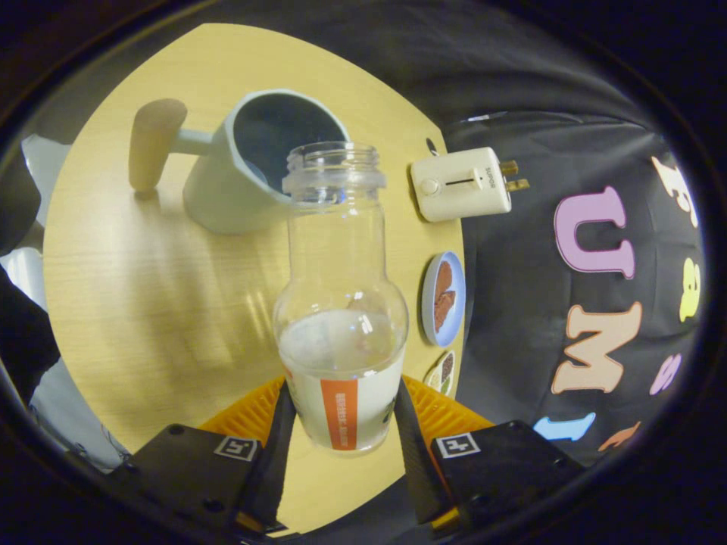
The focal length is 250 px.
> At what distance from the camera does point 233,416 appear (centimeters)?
About 8 centimeters.
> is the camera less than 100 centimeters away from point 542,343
yes
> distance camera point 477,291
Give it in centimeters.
I'd say 83 centimeters.
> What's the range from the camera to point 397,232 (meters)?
Roughly 0.39 meters.
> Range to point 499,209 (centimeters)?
That's 36 centimeters.
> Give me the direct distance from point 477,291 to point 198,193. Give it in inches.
Straight line: 35 inches.
